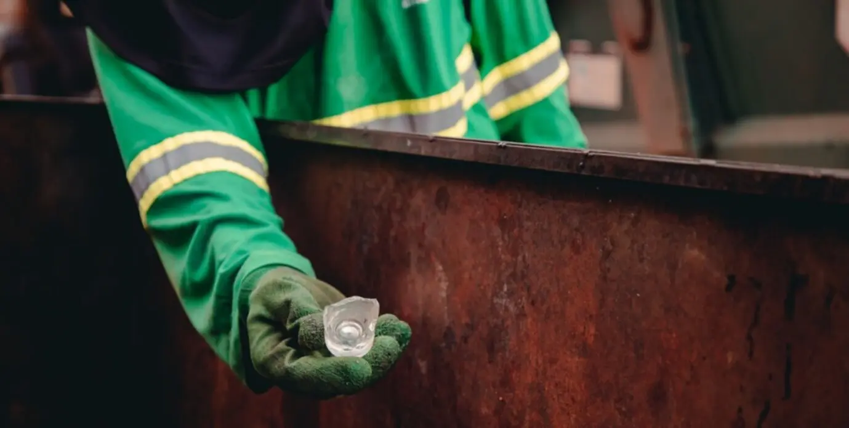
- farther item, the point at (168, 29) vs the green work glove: point at (168, 29)
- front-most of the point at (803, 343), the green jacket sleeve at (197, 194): point at (803, 343)
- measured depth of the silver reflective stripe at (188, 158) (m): 1.62
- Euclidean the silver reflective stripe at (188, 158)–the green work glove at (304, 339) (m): 0.35
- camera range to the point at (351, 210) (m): 1.71
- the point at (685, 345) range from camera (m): 1.38
